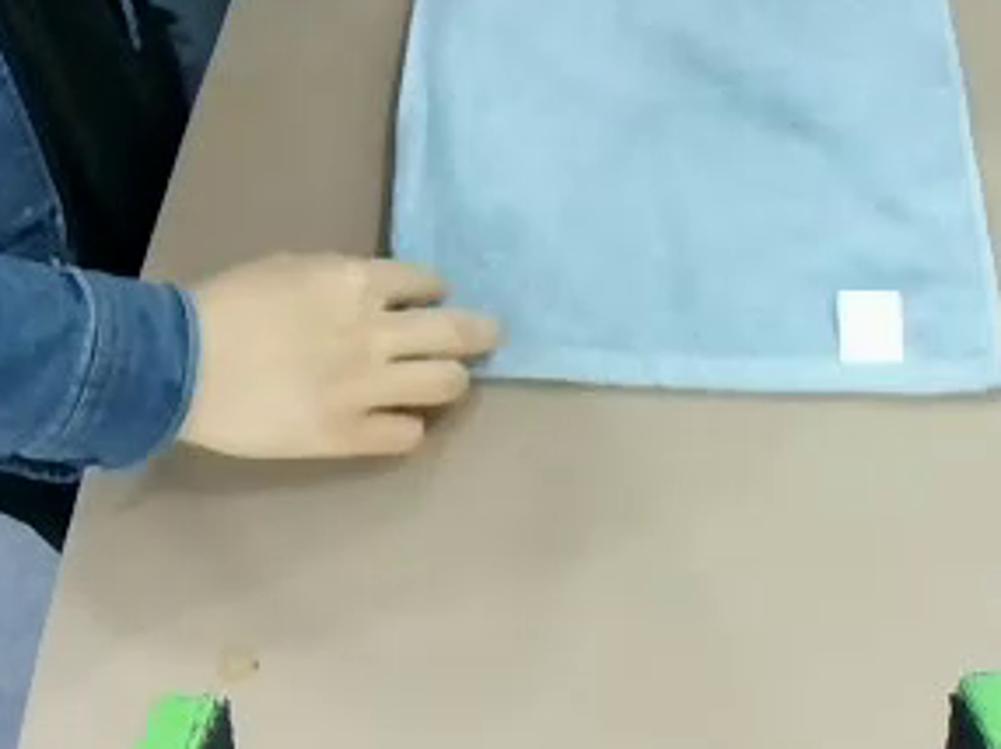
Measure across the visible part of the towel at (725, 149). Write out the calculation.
Physical size ≈ 31.3 cm
Opposite edges: (401, 143), (972, 154)
Size in the image = sqrt((972 - 401)^2 + (154 - 143)^2) = 571 px
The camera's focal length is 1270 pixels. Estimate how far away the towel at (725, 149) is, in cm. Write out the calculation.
Distance from the camera = focal length * physical size / size in the image = 1270 * 31.3 / 571 = 69.6 cm
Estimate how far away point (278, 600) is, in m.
0.564
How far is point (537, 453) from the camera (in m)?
0.593
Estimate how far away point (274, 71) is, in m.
0.727
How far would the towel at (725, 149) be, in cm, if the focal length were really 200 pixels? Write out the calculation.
Distance from the camera = focal length * physical size / size in the image = 200 * 31.3 / 571 = 11.0 cm
